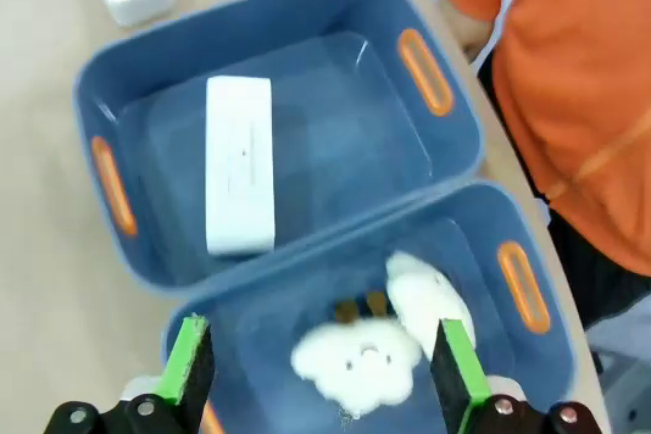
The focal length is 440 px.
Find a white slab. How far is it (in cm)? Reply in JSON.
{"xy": [239, 165], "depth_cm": 30.2}
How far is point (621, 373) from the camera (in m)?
0.90
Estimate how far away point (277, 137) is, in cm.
38.9
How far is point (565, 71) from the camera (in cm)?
35.3
